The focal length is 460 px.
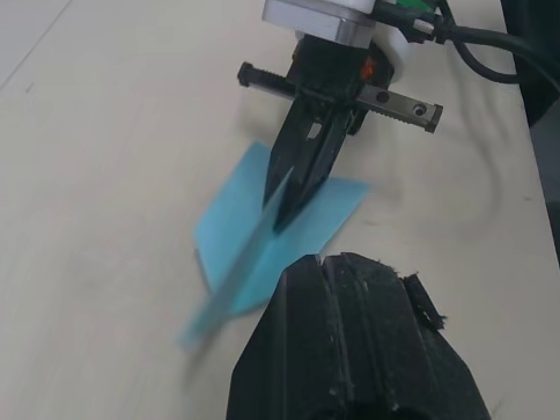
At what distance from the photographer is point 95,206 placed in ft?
0.867

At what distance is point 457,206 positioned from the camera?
0.245 m

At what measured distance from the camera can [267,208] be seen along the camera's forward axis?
228 millimetres

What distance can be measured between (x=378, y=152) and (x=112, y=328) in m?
0.175

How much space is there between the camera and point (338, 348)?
0.063m

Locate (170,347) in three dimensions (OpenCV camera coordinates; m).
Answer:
(-0.049, 0.062, 0.203)

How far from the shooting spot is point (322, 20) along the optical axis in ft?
0.630

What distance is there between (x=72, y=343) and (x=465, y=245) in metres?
0.197

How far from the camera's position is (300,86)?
22.7cm

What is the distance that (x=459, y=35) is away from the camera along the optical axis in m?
0.180

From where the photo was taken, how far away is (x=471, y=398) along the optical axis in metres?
0.060

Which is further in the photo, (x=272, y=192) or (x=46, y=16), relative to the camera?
(x=46, y=16)

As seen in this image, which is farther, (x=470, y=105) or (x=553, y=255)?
(x=470, y=105)

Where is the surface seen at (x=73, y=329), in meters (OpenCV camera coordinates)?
(-0.098, 0.057, 0.216)

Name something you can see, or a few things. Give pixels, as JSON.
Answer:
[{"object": "paper airplane", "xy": [238, 242]}]

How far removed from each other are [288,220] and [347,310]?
0.167m

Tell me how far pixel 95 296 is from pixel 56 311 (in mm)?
20
